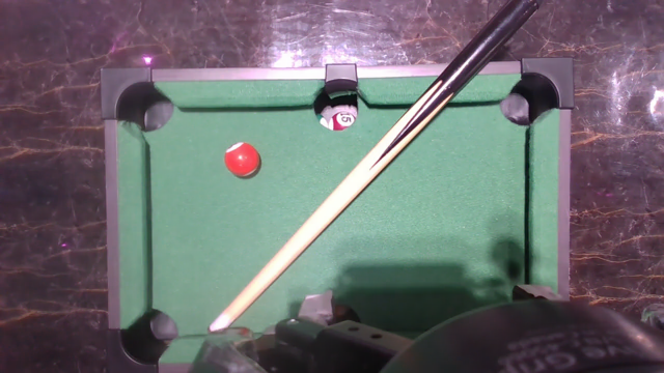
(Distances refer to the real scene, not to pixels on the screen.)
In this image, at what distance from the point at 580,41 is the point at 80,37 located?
0.447 m

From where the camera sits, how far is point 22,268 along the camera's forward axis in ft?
1.407

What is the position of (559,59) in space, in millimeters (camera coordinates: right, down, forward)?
(163, -96, 347)

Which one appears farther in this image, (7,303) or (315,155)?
(7,303)

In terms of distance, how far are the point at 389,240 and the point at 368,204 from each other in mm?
33

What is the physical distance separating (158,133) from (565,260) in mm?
326

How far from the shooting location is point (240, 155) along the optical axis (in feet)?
1.149

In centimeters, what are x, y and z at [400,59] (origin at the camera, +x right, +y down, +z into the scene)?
(5.6, -11.7, 42.2)

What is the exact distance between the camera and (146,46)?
42.3cm

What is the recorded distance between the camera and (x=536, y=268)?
35.6 centimetres

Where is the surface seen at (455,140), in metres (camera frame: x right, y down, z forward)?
(0.092, -0.039, 0.367)

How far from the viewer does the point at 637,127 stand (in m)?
0.422

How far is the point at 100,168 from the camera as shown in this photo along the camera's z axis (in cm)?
42.6

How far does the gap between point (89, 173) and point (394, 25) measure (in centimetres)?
30.5

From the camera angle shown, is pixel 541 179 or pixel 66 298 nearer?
pixel 541 179

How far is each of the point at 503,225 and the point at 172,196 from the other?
0.855 feet

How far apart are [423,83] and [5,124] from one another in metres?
0.373

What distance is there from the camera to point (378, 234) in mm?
371

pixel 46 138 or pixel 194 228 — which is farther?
pixel 46 138

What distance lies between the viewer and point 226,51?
0.423m

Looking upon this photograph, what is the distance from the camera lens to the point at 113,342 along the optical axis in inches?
13.97
